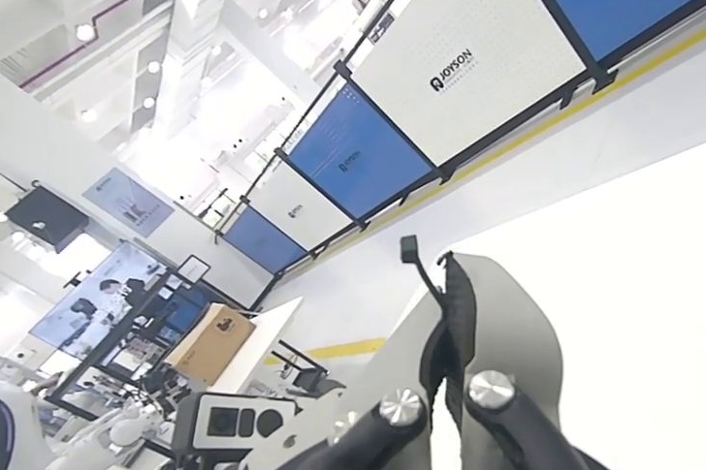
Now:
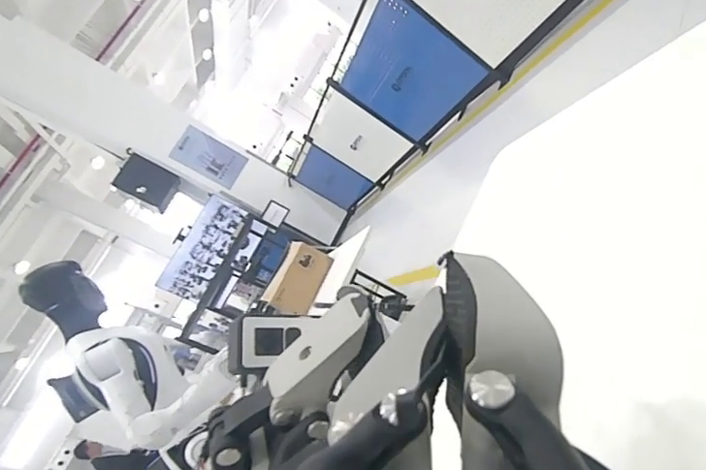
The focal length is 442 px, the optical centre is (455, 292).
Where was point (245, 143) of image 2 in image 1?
[173, 193]
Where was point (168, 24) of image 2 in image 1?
[112, 68]
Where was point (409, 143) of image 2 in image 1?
[349, 220]
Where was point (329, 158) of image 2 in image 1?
[263, 221]
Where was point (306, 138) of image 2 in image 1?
[243, 199]
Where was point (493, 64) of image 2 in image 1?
[436, 163]
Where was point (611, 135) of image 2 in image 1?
[550, 257]
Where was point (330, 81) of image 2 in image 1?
[278, 151]
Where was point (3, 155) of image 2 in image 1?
out of view
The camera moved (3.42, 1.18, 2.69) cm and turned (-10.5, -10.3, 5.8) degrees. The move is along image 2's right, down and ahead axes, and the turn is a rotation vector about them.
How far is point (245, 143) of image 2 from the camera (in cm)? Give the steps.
Same point in image 1: (173, 193)
Lens distortion: too large to triangulate
Depth by eye ≈ 525.9 cm
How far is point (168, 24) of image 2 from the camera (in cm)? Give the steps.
Same point in image 1: (112, 68)
Lens distortion: too large to triangulate
Depth by eye ≈ 500.5 cm
